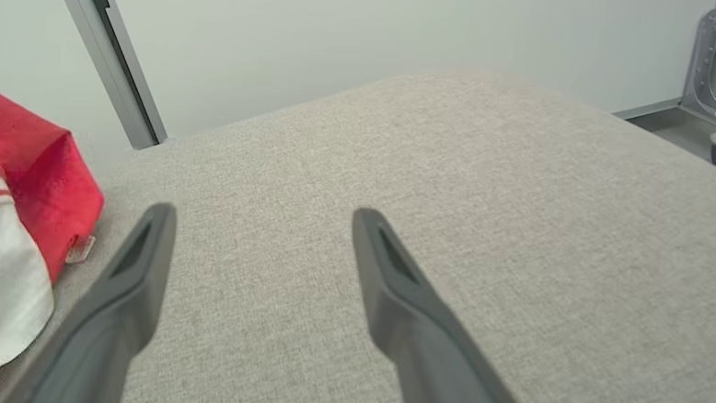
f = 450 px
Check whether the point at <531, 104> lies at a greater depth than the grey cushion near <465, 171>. Yes
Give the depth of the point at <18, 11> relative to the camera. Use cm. 55 centimeters
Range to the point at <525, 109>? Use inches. 16 inches
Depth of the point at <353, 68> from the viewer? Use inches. 29 inches
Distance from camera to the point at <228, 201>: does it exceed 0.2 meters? Yes
